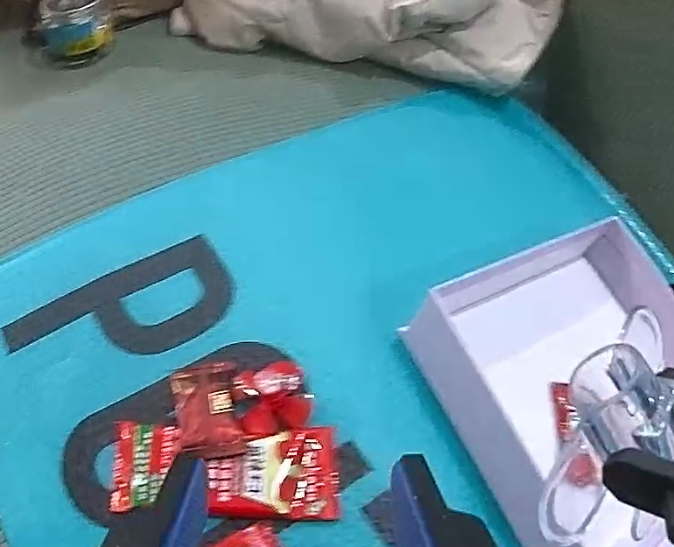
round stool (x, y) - not in the image
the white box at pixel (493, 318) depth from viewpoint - 15.6 inches
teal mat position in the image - (318, 213)
